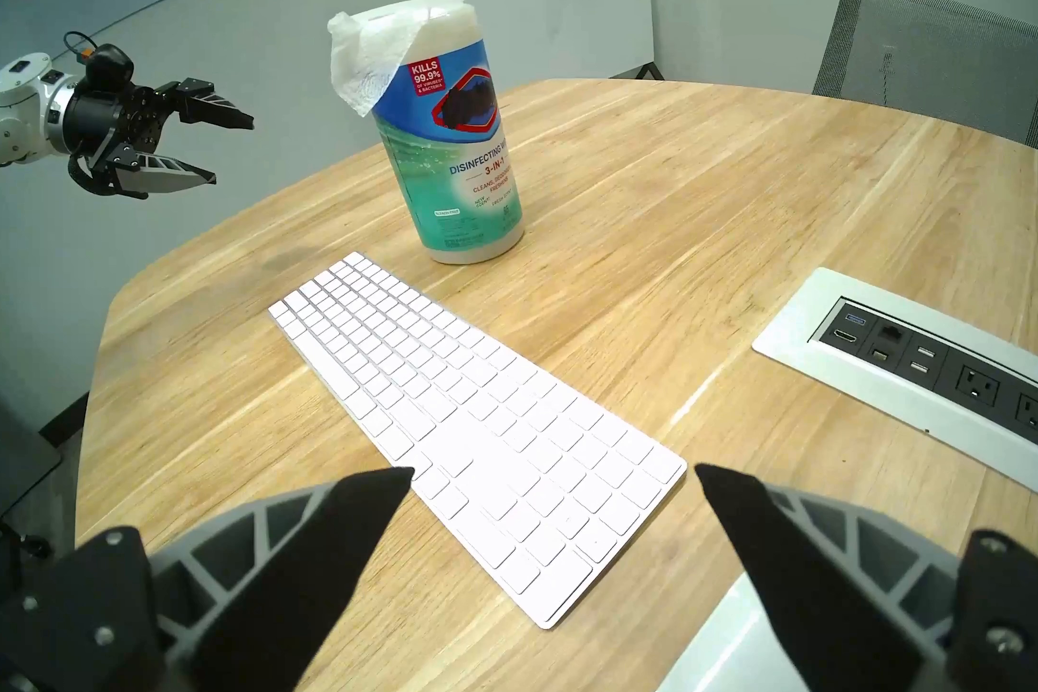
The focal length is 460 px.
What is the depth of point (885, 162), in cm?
49.3
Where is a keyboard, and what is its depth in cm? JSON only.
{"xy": [540, 482], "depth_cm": 26.2}
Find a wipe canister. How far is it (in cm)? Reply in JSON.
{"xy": [408, 61], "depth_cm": 32.2}
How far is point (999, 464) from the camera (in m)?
0.22
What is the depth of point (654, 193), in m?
0.50
